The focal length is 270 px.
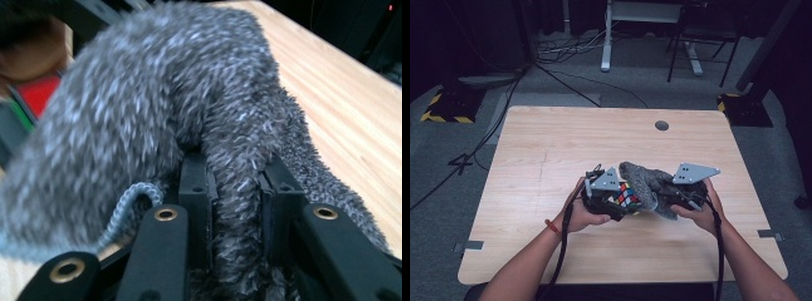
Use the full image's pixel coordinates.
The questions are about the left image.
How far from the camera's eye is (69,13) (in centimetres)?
13.8

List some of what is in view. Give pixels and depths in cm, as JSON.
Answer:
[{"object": "fuzzy grey knitted cloth", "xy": [191, 118], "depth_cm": 9.2}]

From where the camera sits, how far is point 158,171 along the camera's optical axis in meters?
0.09

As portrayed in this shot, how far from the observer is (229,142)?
0.298 feet

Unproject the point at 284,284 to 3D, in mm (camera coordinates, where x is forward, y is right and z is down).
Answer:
(83, 26, 42)

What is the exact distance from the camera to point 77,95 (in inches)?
3.89

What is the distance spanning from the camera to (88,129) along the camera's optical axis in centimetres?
9.7

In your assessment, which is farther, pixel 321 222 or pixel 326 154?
pixel 326 154

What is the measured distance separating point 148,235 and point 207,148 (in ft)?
0.13

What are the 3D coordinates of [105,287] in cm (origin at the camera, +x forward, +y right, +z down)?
(6.3, -2.2, 3.2)

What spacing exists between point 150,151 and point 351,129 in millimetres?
314

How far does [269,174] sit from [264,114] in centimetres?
2.4

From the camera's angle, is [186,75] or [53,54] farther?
[53,54]

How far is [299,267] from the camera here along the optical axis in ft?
0.23

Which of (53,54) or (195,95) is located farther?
(53,54)

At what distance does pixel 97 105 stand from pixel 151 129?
2.6 cm

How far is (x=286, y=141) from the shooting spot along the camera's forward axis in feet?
0.37

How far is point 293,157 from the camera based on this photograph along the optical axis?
115 millimetres
